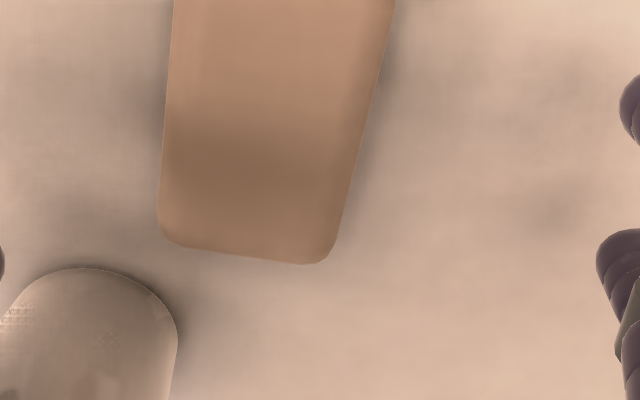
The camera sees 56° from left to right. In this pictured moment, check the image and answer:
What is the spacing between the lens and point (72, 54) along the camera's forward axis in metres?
0.17

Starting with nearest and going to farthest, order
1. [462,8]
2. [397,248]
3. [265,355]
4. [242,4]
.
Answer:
[242,4] → [462,8] → [397,248] → [265,355]

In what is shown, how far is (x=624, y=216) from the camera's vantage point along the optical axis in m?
0.21

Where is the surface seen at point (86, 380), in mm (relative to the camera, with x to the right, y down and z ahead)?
(-64, 50, 166)

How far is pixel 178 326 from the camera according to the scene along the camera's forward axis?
0.22m

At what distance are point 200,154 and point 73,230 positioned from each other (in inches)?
2.77

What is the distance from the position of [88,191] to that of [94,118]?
0.085 ft

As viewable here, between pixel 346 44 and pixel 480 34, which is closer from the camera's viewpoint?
pixel 346 44

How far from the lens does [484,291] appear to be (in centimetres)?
22.1

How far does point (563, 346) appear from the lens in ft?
0.77

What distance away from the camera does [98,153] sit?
0.19 m

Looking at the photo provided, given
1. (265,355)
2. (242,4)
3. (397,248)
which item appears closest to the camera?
(242,4)

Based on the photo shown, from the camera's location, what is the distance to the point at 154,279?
0.21 metres

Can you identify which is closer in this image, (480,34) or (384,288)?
(480,34)

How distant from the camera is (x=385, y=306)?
0.730 feet

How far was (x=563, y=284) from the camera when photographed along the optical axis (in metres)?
0.22

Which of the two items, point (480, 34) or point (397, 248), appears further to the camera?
point (397, 248)

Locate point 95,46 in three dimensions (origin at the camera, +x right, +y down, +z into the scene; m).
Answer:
(-0.065, -0.044, 0.173)

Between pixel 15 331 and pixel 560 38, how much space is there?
183 mm

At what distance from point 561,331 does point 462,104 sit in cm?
10.4

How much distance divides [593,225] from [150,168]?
151 millimetres

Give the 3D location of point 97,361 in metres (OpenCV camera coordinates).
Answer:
(-0.064, 0.046, 0.173)

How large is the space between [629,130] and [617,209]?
73 mm
